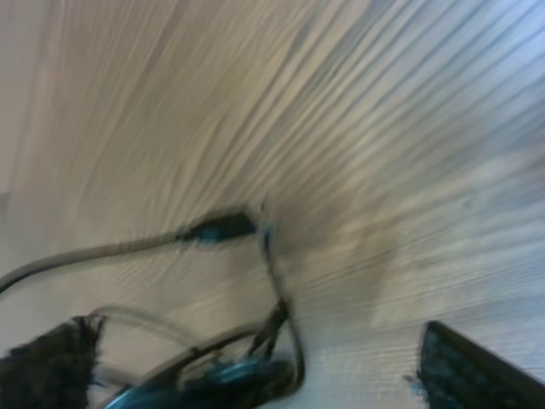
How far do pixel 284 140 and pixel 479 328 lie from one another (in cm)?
16.6

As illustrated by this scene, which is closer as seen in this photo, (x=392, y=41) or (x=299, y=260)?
(x=392, y=41)

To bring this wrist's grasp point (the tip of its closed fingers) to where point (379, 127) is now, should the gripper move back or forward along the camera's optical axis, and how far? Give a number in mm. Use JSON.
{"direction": "forward", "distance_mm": 117}

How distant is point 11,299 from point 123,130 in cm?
61.4

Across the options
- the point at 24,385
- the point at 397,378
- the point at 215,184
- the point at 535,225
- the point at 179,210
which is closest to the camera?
the point at 24,385

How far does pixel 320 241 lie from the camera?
0.265 metres

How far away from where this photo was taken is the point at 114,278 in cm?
53.4

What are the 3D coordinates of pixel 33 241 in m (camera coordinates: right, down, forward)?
(-0.501, 0.077, 0.755)

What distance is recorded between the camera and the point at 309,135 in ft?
0.800

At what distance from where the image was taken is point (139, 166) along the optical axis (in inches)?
15.43

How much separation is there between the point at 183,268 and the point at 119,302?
217 millimetres

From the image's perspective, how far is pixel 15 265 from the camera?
78.8 cm

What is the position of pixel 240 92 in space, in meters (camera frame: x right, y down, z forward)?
(-0.024, -0.082, 0.270)

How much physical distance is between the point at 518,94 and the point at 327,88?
0.099 meters

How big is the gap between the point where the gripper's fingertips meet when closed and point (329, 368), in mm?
233

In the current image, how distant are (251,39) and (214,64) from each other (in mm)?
42

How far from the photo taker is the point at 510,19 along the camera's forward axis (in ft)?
0.527

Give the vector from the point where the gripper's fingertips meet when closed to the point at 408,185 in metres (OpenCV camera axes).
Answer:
(0.080, -0.045, 0.117)

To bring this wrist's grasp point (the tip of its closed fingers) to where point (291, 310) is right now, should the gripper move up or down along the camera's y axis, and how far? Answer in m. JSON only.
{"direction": "down", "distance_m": 0.054}

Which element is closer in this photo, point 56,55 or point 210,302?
point 210,302

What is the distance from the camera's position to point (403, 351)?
9.81 inches

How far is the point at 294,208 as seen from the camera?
271mm

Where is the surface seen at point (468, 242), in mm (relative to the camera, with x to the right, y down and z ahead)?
(106, 20, 200)

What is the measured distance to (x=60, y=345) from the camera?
0.079 metres

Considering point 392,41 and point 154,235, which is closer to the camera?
point 392,41

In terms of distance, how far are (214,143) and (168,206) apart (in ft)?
0.355

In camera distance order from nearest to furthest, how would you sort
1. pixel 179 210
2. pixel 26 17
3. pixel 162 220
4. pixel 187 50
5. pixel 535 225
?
1. pixel 535 225
2. pixel 187 50
3. pixel 179 210
4. pixel 162 220
5. pixel 26 17
